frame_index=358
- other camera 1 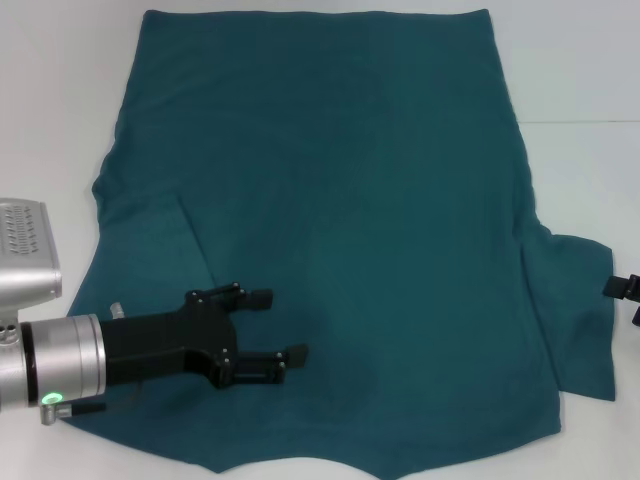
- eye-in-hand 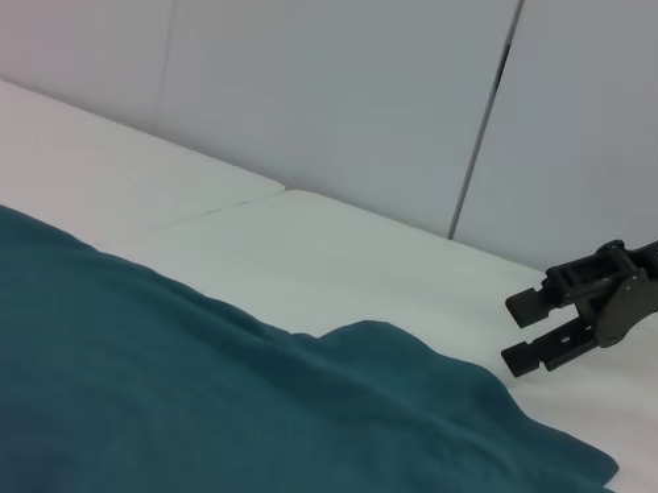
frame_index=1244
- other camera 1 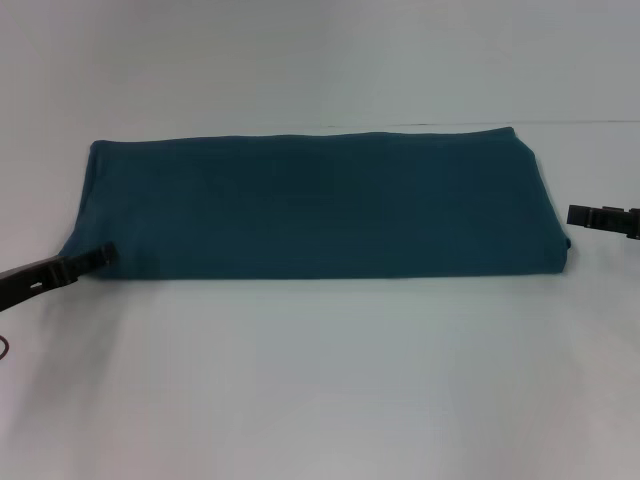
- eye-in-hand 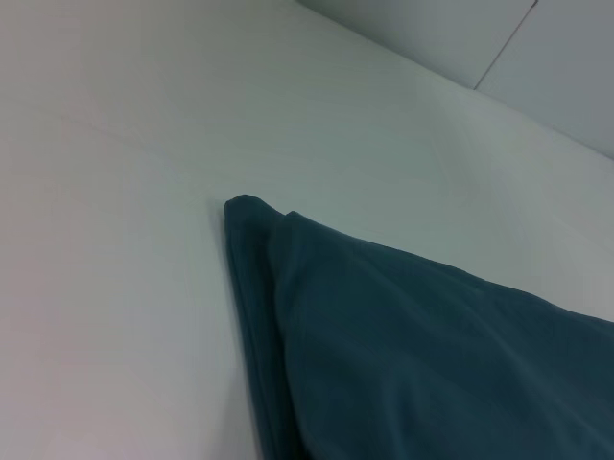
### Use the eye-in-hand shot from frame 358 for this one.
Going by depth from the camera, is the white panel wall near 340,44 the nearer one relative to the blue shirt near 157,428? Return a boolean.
False

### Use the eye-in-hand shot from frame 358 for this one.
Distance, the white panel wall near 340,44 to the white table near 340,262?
Roughly 28 cm.

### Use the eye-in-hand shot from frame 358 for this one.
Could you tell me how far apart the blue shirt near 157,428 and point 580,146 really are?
Approximately 55 cm.

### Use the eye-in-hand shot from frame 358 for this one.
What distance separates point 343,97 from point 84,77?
Looks like 35 cm.

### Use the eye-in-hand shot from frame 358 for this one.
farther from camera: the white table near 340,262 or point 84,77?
I'd go with point 84,77.

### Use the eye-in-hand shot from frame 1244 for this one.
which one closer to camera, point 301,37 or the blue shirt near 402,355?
The blue shirt near 402,355 is nearer the lens.

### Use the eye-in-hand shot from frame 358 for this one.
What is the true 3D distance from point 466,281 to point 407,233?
About 12 cm, straight-line.

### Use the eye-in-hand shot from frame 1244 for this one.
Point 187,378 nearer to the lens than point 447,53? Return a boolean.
True

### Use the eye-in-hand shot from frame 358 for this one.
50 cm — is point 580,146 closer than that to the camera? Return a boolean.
False

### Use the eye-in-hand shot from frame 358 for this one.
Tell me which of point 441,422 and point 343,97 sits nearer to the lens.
The nearer one is point 441,422.

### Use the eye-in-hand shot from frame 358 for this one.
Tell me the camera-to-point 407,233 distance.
I'd estimate 83 cm.

